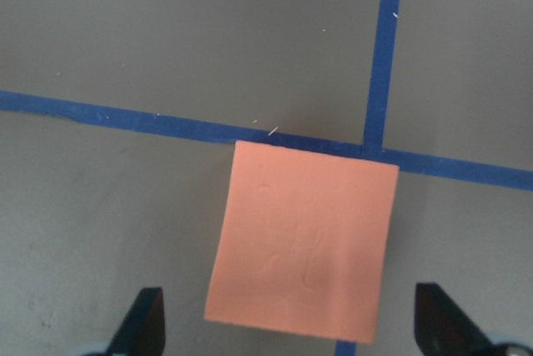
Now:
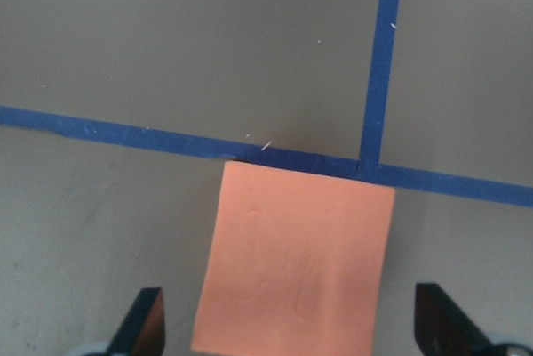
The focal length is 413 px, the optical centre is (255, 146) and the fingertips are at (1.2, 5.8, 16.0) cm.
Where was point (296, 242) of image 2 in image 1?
[304, 216]
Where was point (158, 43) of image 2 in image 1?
[167, 33]
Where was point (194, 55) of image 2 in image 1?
[202, 45]
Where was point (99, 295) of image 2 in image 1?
[112, 274]
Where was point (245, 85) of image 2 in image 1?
[252, 73]
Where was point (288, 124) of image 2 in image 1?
[294, 110]
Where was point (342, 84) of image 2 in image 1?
[346, 71]
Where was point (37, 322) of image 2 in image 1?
[52, 301]
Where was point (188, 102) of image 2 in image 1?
[198, 89]
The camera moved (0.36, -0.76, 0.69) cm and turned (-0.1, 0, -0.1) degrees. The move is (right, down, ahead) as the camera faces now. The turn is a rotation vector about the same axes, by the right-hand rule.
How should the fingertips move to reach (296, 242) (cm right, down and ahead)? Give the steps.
In image 1: (304, 216)
Lens distortion: small
With the camera's turn undone = (304, 216) rotated by (0.1, 0, 0.1) degrees = (304, 215)
Disparity in y = 215 - 242 = -27 px
Pixels from centre = 215 - 146 = 69 px
Depth = (focal length * move down - pixels from centre * move ahead) / disparity = (413 * (-0.76) - 69 * 0.69) / (-27) = (-313.88 - 47.61) / (-27) = -361.49 / (-27) = 13.4 cm
Right of the camera = (x - centre x) * depth / focal length = (296 - 255) * 13.4 / 413 = 1.3 cm
Down from the camera = (y - centre y) * depth / focal length = (242 - 146) * 13.4 / 413 = 3.1 cm
From the fingertips = (right, down, depth) - fingertips = (1.3, 3.1, 13.4) - (1.2, 5.8, 16.0) = (0.1, -2.7, -2.6) cm
Would the fingertips close on that exact spot? no
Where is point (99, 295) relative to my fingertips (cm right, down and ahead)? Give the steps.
In image 1: (112, 274)
Lens distortion: small
With the camera's turn undone = (112, 274) rotated by (0.1, 0, 0.1) degrees = (112, 273)
Disparity in y = 273 - 295 = -22 px
Pixels from centre = 273 - 146 = 127 px
Depth = (focal length * move down - pixels from centre * move ahead) / disparity = (413 * (-0.76) - 127 * 0.69) / (-22) = (-313.88 - 87.63) / (-22) = -401.51 / (-22) = 18.3 cm
Right of the camera = (x - centre x) * depth / focal length = (99 - 255) * 18.3 / 413 = -6.9 cm
Down from the camera = (y - centre y) * depth / focal length = (295 - 146) * 18.3 / 413 = 6.6 cm
From the fingertips = (right, down, depth) - fingertips = (-6.9, 6.6, 18.3) - (1.2, 5.8, 16.0) = (-8.1, 0.8, 2.3) cm
Would the fingertips close on that exact spot? no
